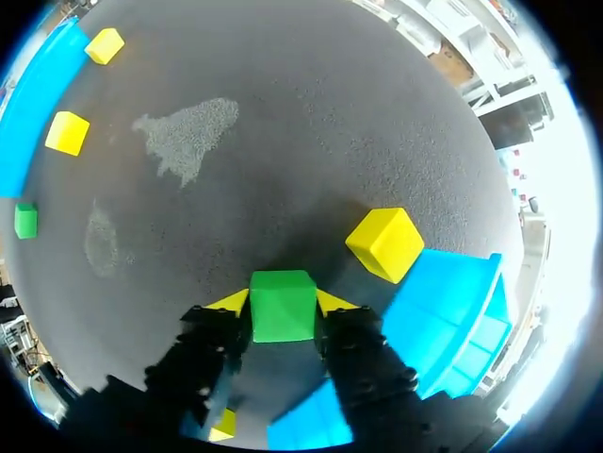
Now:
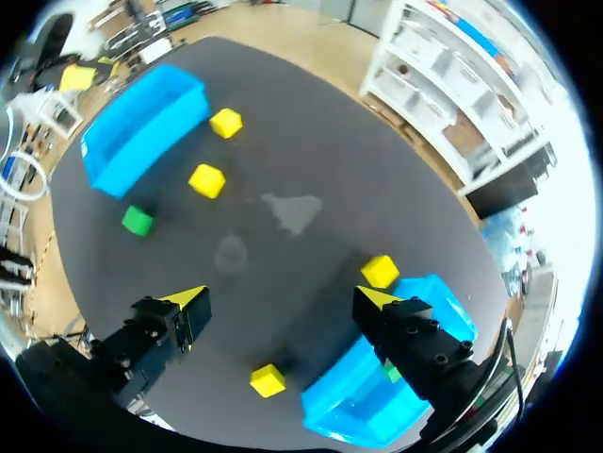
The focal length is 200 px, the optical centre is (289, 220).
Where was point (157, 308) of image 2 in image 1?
on the gripper
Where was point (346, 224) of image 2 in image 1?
[295, 141]
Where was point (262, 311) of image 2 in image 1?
[164, 333]
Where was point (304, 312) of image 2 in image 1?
hidden
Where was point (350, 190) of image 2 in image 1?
[299, 77]
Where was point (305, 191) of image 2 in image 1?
[204, 92]
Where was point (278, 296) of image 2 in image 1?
[178, 309]
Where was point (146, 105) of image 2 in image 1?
out of view
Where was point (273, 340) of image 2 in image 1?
hidden
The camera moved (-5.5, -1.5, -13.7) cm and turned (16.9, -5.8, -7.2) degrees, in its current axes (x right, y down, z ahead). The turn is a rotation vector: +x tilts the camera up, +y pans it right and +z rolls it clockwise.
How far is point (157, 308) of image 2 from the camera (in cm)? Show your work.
Same point in image 1: it moves with the camera, so can't triangulate
Estimated depth ≈ 6.3 cm
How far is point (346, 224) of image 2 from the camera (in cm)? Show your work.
Same point in image 1: (295, 141)
Lens distortion: small
With the camera's turn undone = (295, 141) rotated by (-16.9, 5.8, 7.2) degrees = (320, 206)
Shift in x = 320 − 346 = -26 px
Pixels from centre = 320 − 289 = 31 px
Depth = (focal length × move right − pixels from centre × move ahead) ÷ shift = (200 × (-5.5) − 31 × (-13.7)) ÷ (-26) = (-1100 − (-424.7)) ÷ (-26) = -675.3 ÷ (-26) = 26.0 cm
